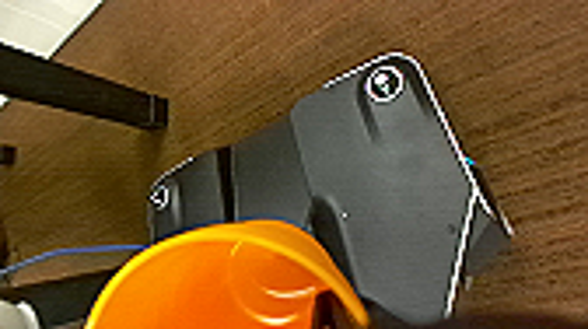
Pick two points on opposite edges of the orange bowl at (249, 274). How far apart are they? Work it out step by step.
Real span ≈ 8.6 cm
Endpoints: (117, 274), (341, 274)
Span in pixels = 341 - 117 = 224 px
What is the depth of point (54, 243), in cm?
123.3
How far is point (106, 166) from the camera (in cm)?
108.0
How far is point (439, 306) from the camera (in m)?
0.394
